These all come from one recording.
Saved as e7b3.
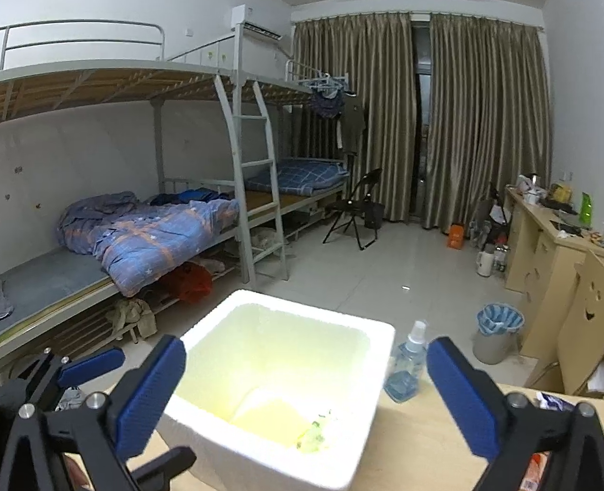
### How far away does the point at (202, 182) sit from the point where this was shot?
204 cm.

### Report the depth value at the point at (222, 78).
155 cm.

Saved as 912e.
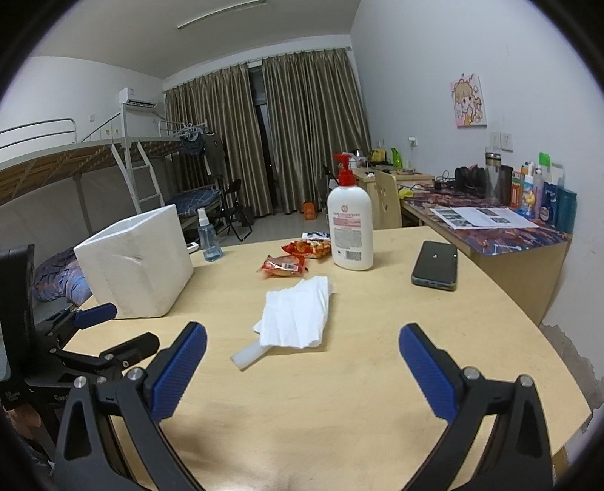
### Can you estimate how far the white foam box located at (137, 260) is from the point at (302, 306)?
26 cm.

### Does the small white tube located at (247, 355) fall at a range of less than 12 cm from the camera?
No.

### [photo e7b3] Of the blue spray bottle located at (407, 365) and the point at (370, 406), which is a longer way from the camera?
The blue spray bottle located at (407, 365).

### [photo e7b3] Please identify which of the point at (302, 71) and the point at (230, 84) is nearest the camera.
The point at (230, 84).

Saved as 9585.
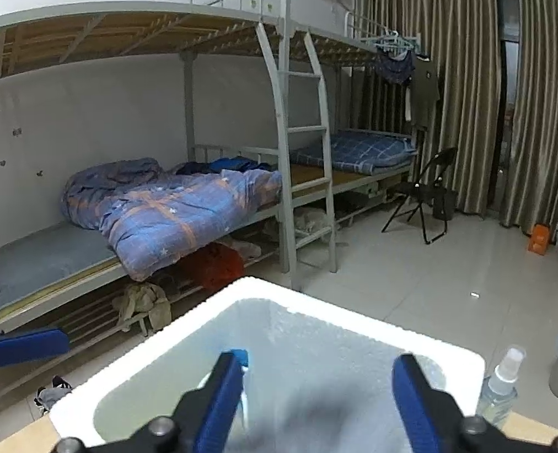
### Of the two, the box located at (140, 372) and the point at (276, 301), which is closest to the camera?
The box located at (140, 372).

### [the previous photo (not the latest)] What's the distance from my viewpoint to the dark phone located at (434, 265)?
35 cm.

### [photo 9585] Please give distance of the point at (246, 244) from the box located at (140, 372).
196 cm.

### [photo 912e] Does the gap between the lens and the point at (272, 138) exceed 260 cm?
Yes.

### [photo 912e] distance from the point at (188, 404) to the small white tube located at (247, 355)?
9 cm.

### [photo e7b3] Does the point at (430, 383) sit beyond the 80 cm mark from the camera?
No.

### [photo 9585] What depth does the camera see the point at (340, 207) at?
292 cm.

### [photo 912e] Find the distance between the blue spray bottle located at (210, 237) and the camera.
52 cm.

